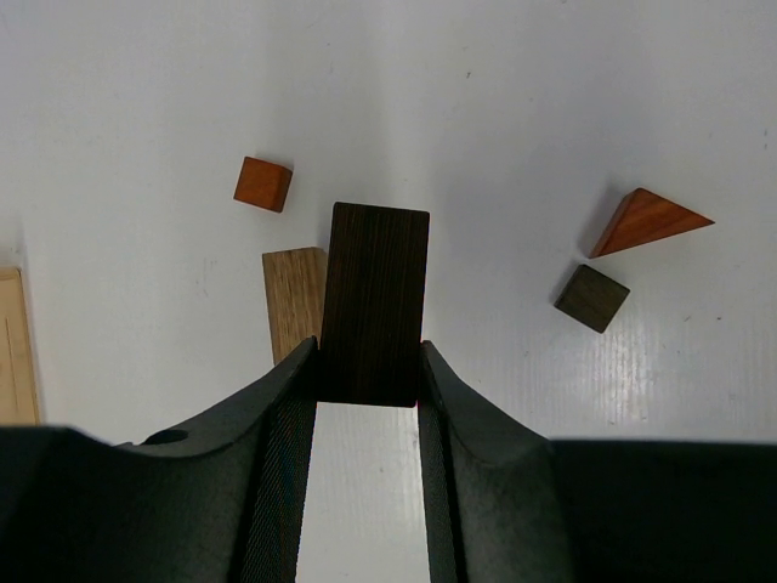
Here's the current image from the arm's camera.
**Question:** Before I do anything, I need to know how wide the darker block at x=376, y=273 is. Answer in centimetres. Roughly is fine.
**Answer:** 3 centimetres.

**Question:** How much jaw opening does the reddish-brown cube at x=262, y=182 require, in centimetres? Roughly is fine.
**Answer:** 3 centimetres.

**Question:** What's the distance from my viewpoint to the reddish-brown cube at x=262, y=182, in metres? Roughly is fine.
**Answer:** 0.31 metres.

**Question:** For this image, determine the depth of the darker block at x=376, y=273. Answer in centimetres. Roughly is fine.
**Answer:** 14 centimetres.

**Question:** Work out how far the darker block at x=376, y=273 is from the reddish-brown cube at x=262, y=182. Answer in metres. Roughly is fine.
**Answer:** 0.20 metres.

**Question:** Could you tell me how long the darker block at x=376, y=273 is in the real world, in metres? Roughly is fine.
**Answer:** 0.06 metres.

